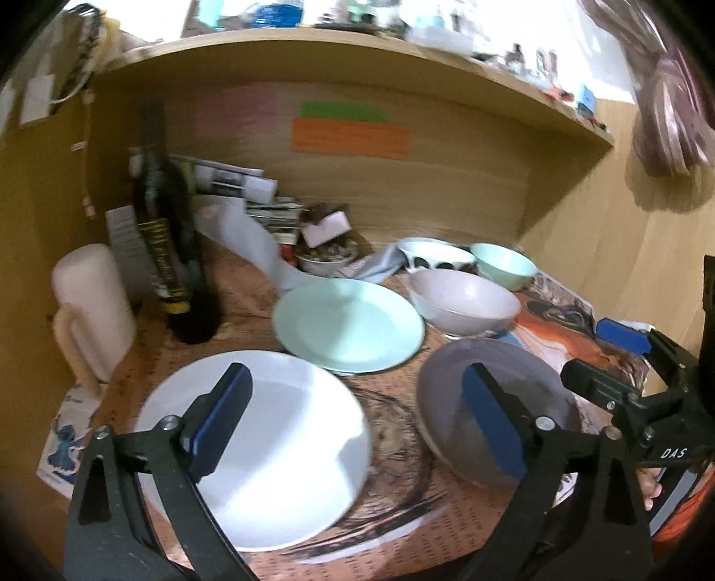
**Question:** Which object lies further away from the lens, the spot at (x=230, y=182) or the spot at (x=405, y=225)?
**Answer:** The spot at (x=405, y=225)

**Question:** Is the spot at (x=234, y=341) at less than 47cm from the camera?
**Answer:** Yes

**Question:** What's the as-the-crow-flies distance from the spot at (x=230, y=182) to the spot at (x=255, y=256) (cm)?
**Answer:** 10.4cm

